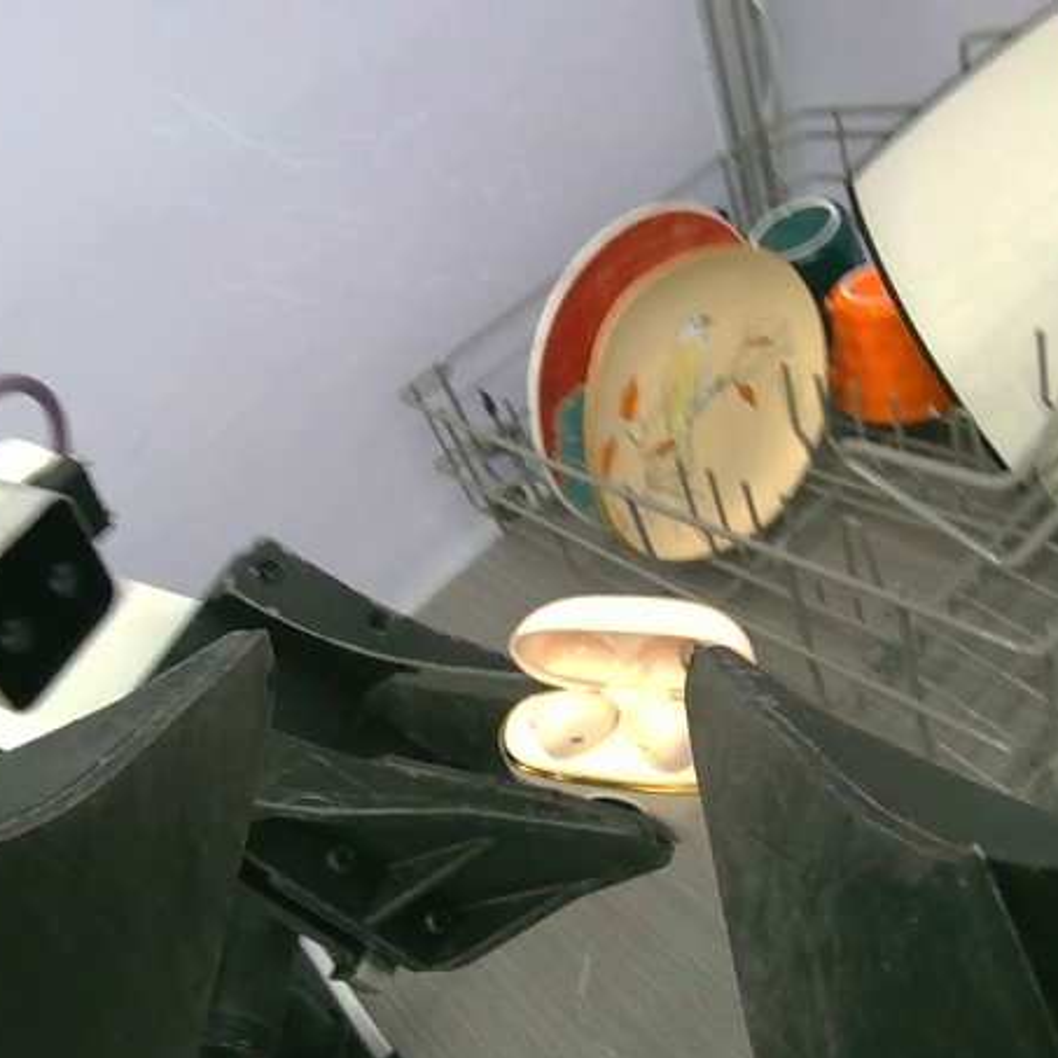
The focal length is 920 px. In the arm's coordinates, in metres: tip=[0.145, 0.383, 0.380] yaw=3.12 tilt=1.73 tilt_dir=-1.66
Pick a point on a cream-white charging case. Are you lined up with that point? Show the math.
Cream-white charging case: pixel (606, 736)
Where the gripper would land if it went straight down: (586, 850)
Error right in the picture ≈ 0.010 m
Error up in the picture ≈ 0.016 m
Picture right, in the arm's axes = (cos(yaw), sin(yaw)) = (cos(3.12), sin(3.12)) = (-1.000, 0.022)
Picture up, in the arm's axes = (-sin(yaw), cos(yaw)) = (-0.022, -1.000)
Move = error right × picture right + error up × picture up = 0.010 × (-1.000, 0.022) + 0.016 × (-0.022, -1.000) = (-0.010, -0.016) m
Goal = tip + move = (0.145, 0.383) + (-0.010, -0.016) = (0.135, 0.367) m
Length of the move = √((-0.010)² + (-0.016)²) = 0.019 m
Lined up (within 0.02 m)? 0.019 < 0.02, so yes
